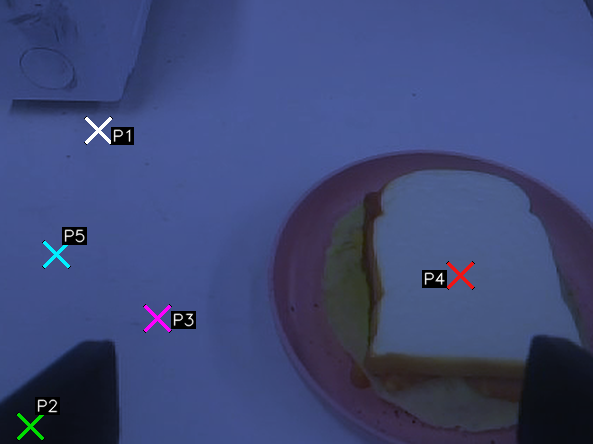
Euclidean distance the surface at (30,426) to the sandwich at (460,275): 31.2 cm.
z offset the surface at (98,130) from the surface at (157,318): 10.4 cm.
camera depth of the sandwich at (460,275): 37.6 cm.
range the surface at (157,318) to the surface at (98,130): 17.4 cm.
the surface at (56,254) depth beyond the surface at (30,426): 35.8 cm.
